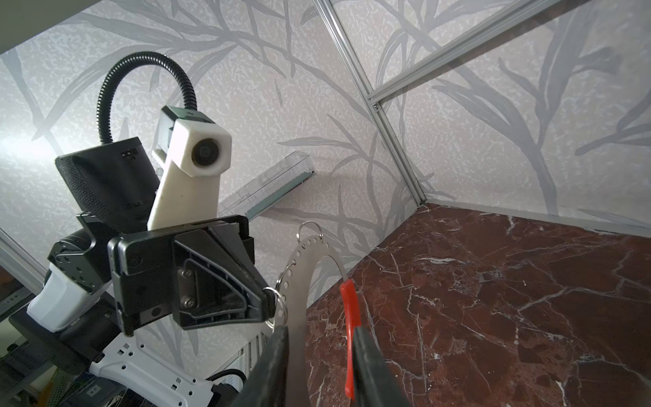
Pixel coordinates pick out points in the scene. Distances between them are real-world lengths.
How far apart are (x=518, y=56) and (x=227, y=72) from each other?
0.67 meters

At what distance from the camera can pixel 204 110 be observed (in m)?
0.65

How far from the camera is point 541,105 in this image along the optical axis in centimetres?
41.8

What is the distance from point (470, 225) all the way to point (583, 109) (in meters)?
0.30

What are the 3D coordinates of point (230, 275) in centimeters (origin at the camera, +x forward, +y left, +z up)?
(14.2, 5.3, -4.1)

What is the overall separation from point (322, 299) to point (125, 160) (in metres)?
0.64

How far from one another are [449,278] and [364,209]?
1.225 feet

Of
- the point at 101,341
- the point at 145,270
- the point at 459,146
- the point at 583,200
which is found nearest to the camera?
the point at 145,270

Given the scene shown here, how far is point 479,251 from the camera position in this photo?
523mm

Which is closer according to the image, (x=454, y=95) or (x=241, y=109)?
(x=454, y=95)

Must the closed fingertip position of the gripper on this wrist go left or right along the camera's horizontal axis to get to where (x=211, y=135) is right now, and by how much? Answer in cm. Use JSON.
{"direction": "left", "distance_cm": 7.1}

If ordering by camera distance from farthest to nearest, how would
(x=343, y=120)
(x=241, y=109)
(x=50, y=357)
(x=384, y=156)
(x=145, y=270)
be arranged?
(x=384, y=156) > (x=343, y=120) > (x=241, y=109) > (x=50, y=357) > (x=145, y=270)

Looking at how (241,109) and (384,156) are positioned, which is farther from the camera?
(384,156)

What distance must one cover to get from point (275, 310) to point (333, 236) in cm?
68.7

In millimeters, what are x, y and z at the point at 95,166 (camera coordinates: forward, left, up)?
(189, 182, 31)

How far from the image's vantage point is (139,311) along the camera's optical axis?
15.9 cm

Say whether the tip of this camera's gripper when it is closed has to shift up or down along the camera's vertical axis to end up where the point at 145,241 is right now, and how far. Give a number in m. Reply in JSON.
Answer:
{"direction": "up", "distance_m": 0.029}

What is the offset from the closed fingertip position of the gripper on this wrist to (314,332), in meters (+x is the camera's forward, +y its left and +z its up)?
(0.531, 0.007, -0.274)

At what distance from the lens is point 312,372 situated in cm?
52.9

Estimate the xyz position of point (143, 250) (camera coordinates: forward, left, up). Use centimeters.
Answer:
(14.5, 11.0, -2.7)

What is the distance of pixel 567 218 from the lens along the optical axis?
0.48m

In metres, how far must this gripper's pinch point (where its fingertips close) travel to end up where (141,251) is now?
0.12

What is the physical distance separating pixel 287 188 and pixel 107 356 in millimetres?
454

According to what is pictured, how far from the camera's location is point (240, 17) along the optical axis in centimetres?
64.8

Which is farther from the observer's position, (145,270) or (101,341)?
(101,341)

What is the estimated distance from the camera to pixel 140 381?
374mm

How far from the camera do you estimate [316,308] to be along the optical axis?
0.70 m
